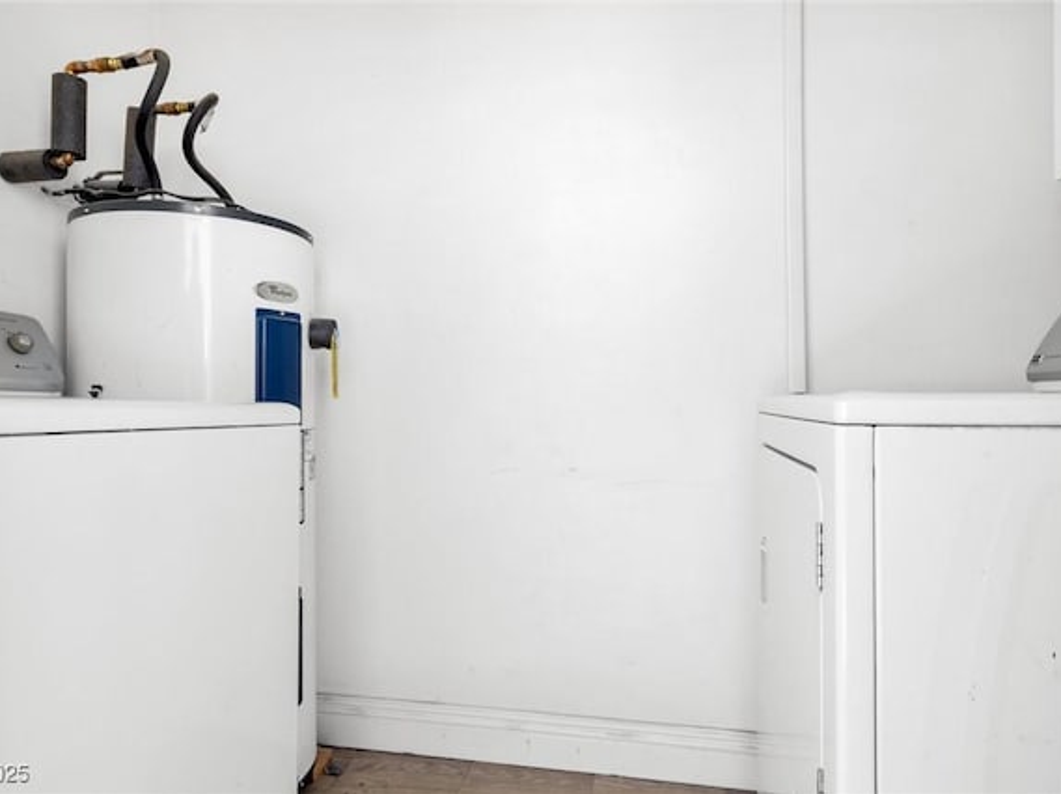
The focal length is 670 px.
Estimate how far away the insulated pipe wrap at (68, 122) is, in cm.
121.1
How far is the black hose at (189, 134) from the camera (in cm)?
127.7
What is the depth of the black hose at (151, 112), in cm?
122.8
